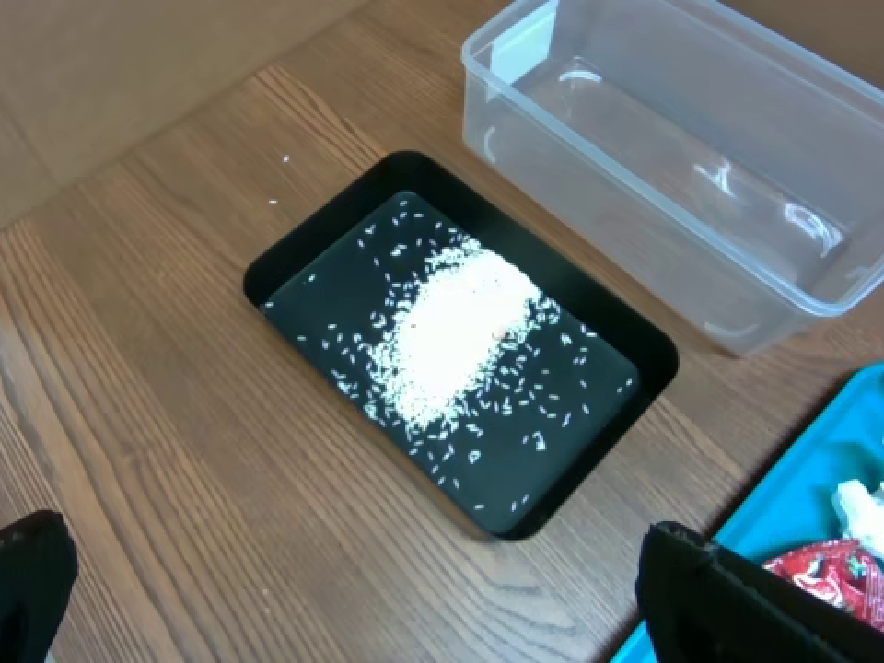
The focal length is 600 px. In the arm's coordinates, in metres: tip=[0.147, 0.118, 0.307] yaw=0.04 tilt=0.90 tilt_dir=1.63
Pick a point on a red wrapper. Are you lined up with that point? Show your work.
Red wrapper: pixel (827, 568)
Where the gripper would land if lowered vertically: (365, 599)
Error right in the picture ≈ 0.277 m
Error up in the picture ≈ 0.016 m
Picture right, in the arm's axes = (cos(yaw), sin(yaw)) = (cos(0.04), sin(0.04)) = (0.999, 0.040)
Picture up, in the arm's axes = (-sin(yaw), cos(yaw)) = (-0.040, 0.999)
Move = error right · picture right + error up · picture up = 0.277 · (0.999, 0.040) + 0.016 · (-0.040, 0.999) = (0.276, 0.027) m
Target = tip + move = (0.147, 0.118) + (0.276, 0.027) = (0.423, 0.145) m
Distance to move = √(0.276² + 0.027²) = 0.277 m
Lined up (within 0.02 m)? 0.277 ≥ 0.02, so no
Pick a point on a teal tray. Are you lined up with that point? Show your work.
Teal tray: pixel (783, 518)
Where the gripper would land if lowered vertically: (365, 599)
Error right in the picture ≈ 0.271 m
Error up in the picture ≈ 0.047 m
Picture right, in the arm's axes = (cos(yaw), sin(yaw)) = (cos(0.04), sin(0.04)) = (0.999, 0.040)
Picture up, in the arm's axes = (-sin(yaw), cos(yaw)) = (-0.040, 0.999)
Move = error right · picture right + error up · picture up = 0.271 · (0.999, 0.040) + 0.047 · (-0.040, 0.999) = (0.269, 0.058) m
Target = tip + move = (0.147, 0.118) + (0.269, 0.058) = (0.416, 0.176) m
Distance to move = √(0.269² + 0.058²) = 0.275 m
Lined up (within 0.02 m)? 0.275 ≥ 0.02, so no
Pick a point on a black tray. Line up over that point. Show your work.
Black tray: pixel (312, 275)
Where the gripper would land if lowered vertically: (365, 599)
Error right in the picture ≈ -0.043 m
Error up in the picture ≈ 0.238 m
Picture right, in the arm's axes = (cos(yaw), sin(yaw)) = (cos(0.04), sin(0.04)) = (0.999, 0.040)
Picture up, in the arm's axes = (-sin(yaw), cos(yaw)) = (-0.040, 0.999)
Move = error right · picture right + error up · picture up = -0.043 · (0.999, 0.040) + 0.238 · (-0.040, 0.999) = (-0.052, 0.236) m
Target = tip + move = (0.147, 0.118) + (-0.052, 0.236) = (0.095, 0.354) m
Distance to move = √((-0.052)² + 0.236²) = 0.242 m
Lined up already (within 0.02 m)? 0.242 ≥ 0.02, so no
